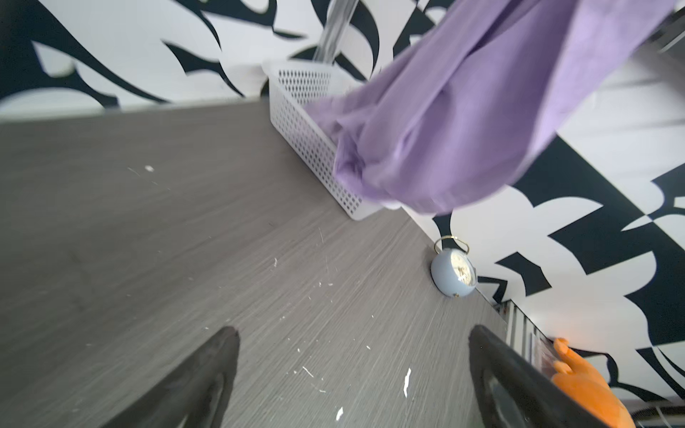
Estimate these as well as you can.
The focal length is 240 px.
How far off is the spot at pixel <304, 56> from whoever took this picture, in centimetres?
Roughly 59.5 cm.

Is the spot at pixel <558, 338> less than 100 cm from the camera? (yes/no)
Yes

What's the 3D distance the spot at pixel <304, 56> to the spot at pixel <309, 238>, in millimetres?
Approximately 448 mm.

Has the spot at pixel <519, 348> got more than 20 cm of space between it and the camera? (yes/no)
Yes

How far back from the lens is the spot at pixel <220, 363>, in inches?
Close to 3.3 in.

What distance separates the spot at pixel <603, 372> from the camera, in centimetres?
It's 52.1 cm away.

